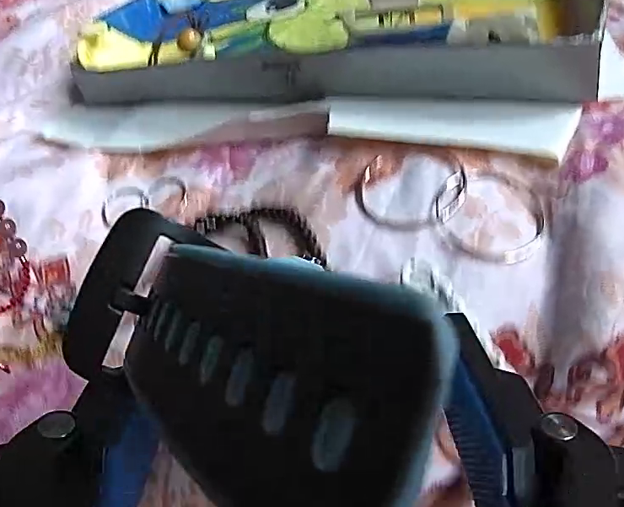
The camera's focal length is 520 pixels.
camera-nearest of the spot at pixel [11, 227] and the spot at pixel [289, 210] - the spot at pixel [289, 210]
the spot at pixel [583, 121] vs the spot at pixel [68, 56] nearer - the spot at pixel [583, 121]
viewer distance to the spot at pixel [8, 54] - 40.7 cm
